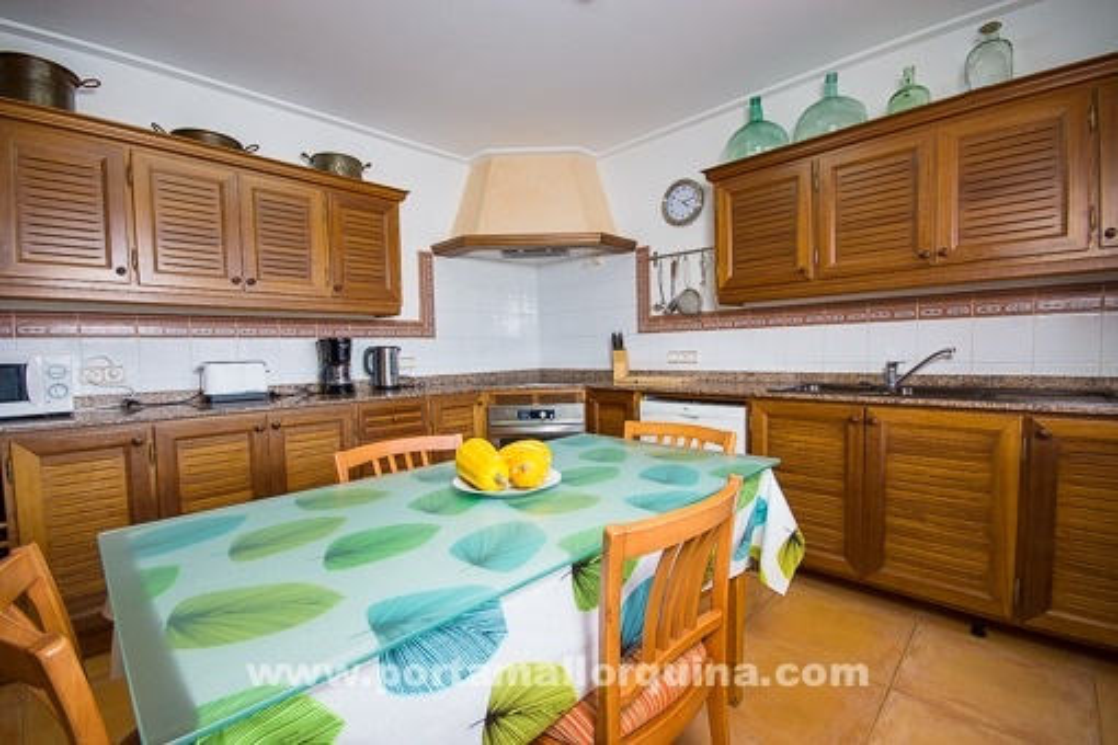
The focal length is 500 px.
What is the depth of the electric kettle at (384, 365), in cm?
292.2
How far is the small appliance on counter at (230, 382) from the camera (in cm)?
235.9
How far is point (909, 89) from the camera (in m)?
2.19
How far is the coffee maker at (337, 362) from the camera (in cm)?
278.3
